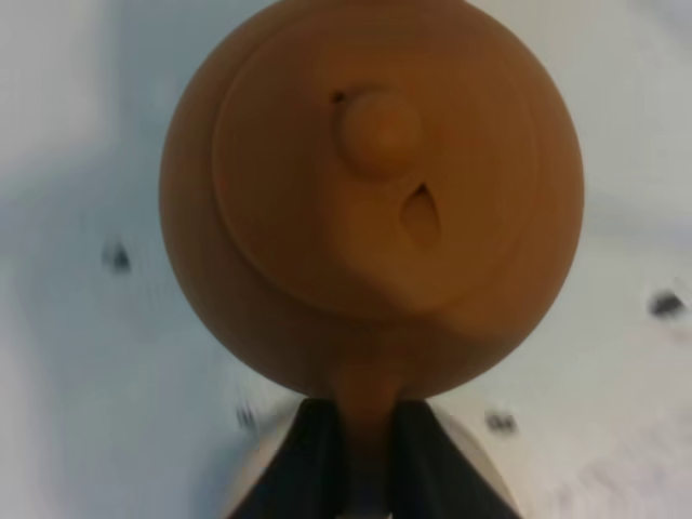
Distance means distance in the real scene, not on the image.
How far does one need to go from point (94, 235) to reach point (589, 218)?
0.179 meters

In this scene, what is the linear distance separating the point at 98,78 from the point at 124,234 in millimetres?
59

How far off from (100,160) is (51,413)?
96 millimetres

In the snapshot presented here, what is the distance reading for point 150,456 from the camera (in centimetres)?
24.4

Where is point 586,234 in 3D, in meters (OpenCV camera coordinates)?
(0.085, -0.008, 0.232)

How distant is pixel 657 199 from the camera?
23.0 centimetres

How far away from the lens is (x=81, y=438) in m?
0.246

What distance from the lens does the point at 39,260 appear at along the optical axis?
0.248 metres

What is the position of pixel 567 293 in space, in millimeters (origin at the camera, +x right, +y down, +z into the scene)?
(78, 13, 232)

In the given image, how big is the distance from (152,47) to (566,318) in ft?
0.587

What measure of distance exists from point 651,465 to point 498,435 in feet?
0.172

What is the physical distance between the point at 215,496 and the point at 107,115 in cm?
14.6

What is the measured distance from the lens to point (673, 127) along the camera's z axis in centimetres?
22.9

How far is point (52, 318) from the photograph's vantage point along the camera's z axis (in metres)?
0.247

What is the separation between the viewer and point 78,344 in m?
0.246

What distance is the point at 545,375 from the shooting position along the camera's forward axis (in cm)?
23.3

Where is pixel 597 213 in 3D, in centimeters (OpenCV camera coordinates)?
(8.8, -1.5, 23.1)

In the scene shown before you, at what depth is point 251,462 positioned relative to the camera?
0.788 ft
